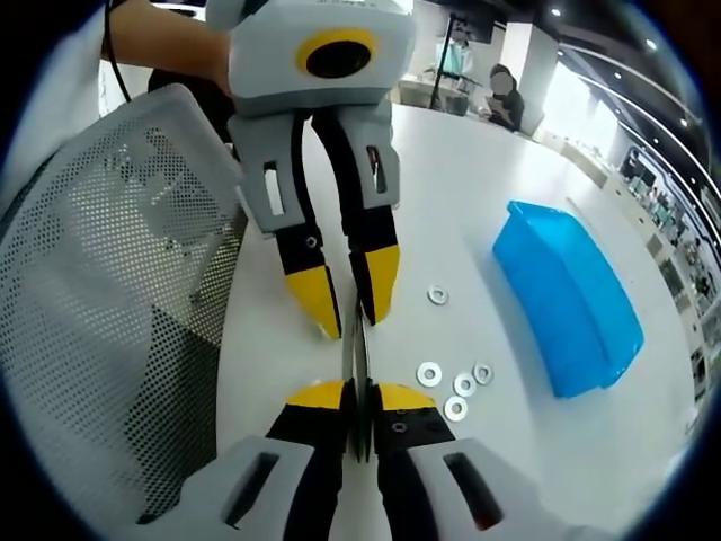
Input: From where this photo was taken, how far away is point (x=486, y=429) in inches? Answer in a sentence.
Output: The z-distance from the camera to point (x=486, y=429) is 4.3 inches.
Input: From where this photo was taken, how far away is point (x=229, y=339) in inches? Answer in a sentence.
Output: The z-distance from the camera to point (x=229, y=339) is 5.2 inches.
Input: From where this photo was taken, how far away is point (x=424, y=224) in inches? Answer in a sentence.
Output: The z-distance from the camera to point (x=424, y=224) is 8.5 inches.
Input: From where this photo was taken, how far away is point (x=234, y=187) in inches? Answer in a sentence.
Output: The z-distance from the camera to point (x=234, y=187) is 8.3 inches.
Input: From where this photo was taken, how far away is point (x=251, y=131) in inches? Answer in a sentence.
Output: The z-distance from the camera to point (x=251, y=131) is 3.5 inches.
